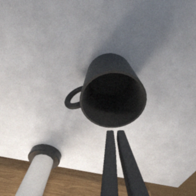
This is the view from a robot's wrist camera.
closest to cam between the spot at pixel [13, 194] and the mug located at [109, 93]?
The mug located at [109, 93]
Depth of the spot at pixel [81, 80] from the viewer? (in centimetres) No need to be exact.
27 cm
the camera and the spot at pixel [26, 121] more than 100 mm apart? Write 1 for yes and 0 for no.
1
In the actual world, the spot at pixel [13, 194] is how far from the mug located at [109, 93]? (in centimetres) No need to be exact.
53 cm
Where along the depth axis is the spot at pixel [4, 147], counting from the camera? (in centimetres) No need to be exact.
38 cm
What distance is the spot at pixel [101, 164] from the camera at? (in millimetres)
405 mm
